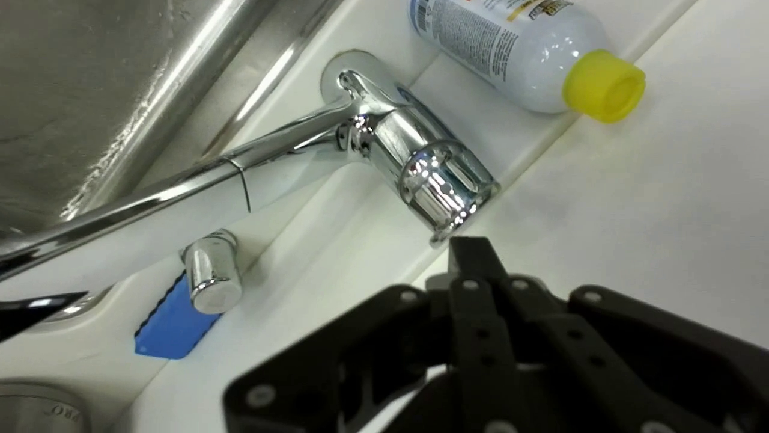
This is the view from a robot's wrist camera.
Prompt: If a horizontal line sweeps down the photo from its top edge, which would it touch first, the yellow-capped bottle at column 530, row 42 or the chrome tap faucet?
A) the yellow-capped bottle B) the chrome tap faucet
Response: A

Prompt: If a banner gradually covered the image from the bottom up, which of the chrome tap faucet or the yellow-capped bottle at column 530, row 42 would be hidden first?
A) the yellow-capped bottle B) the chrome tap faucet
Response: B

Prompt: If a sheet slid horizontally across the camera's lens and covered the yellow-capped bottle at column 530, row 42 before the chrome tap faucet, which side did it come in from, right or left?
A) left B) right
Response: B

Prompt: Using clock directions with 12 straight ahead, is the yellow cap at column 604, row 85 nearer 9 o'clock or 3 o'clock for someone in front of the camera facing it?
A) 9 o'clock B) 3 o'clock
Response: A

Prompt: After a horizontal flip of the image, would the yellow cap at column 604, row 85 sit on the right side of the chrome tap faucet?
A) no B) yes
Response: A

